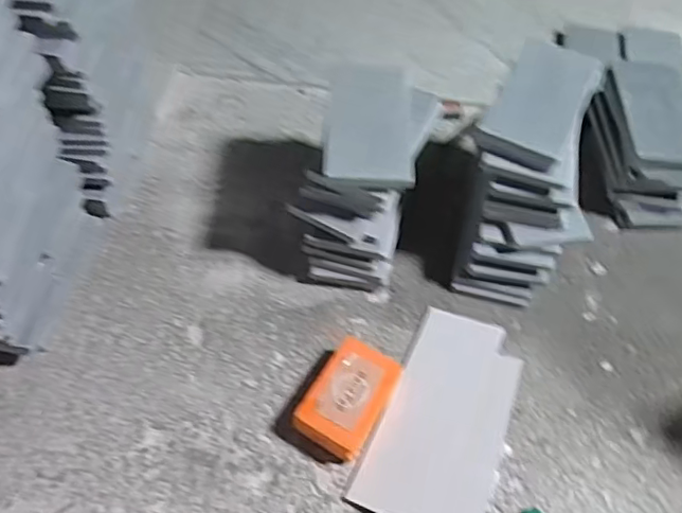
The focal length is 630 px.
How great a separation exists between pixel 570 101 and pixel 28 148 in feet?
1.567

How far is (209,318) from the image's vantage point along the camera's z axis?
62.0 cm

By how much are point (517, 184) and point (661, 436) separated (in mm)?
265

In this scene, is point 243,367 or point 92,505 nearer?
point 92,505

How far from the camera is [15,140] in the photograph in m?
0.478

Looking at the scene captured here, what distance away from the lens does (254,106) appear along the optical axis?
0.799 metres

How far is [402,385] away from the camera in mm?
567

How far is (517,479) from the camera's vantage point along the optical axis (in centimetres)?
54.1

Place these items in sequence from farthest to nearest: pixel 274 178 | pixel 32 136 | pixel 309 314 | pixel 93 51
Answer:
pixel 274 178, pixel 309 314, pixel 93 51, pixel 32 136

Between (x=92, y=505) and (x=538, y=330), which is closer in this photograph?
(x=92, y=505)

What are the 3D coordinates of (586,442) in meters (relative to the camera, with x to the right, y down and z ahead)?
(0.222, 0.168, 0.566)

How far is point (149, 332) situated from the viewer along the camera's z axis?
607 millimetres

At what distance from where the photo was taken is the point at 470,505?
502 mm

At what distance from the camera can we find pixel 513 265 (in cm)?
61.2

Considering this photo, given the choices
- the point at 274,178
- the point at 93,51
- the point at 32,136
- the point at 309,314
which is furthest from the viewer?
the point at 274,178

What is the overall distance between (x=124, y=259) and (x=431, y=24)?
55.4cm

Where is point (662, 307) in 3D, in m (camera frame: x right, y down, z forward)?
(0.338, 0.054, 0.658)

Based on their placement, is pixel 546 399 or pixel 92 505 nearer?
pixel 92 505

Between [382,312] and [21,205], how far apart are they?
340 mm

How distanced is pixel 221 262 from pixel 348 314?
148mm

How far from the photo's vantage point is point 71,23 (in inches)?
20.39

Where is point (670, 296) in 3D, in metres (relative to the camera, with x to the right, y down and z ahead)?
(0.353, 0.042, 0.669)

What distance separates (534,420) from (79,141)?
0.493 m
